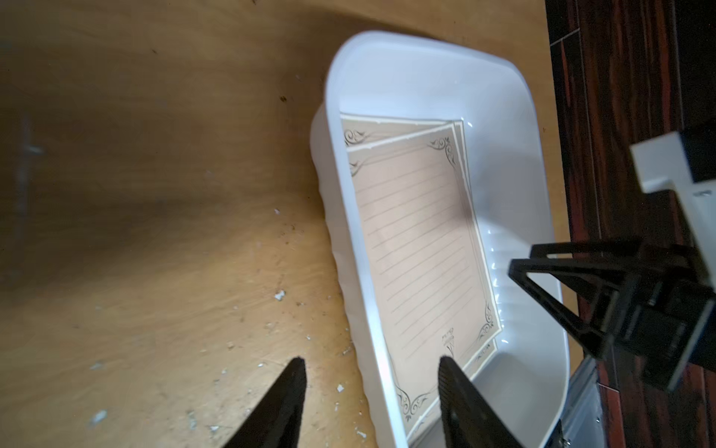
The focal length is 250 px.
Query: If the jaws kept going straight ahead, would they pass within 0.02 m of the paper at column 408, row 171?
Result: no
Query: how far ahead along the gripper direction is the paper at column 408, row 171
I need it in m. Round it. Number only.
Result: 0.18
